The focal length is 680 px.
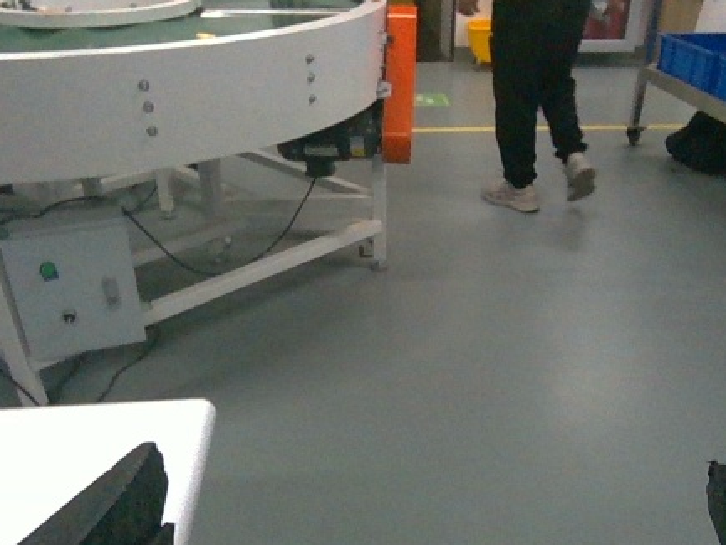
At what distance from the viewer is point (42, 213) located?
4.892ft

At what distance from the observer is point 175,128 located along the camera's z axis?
138.8cm

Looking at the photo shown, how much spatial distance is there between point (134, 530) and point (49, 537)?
0.013 meters

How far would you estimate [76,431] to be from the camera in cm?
47.8

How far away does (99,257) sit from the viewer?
4.954ft

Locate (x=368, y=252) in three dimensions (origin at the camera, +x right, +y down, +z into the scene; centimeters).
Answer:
(1.8, -6.9, 239.7)

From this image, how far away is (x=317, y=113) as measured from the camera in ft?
5.289

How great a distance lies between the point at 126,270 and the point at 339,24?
752mm

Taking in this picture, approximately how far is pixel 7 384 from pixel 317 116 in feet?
3.418

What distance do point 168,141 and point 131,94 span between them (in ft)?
0.369

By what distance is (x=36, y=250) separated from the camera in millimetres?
1447

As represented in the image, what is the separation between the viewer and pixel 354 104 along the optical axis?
1.751m

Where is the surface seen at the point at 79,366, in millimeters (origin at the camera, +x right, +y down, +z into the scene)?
(-767, 256, 1854)

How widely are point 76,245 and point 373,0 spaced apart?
1.038m

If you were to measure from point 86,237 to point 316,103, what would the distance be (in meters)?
0.594

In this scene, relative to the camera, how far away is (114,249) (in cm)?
151.9

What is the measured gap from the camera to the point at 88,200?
5.151 ft

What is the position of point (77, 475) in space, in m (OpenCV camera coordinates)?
(-0.185, 0.133, 0.442)
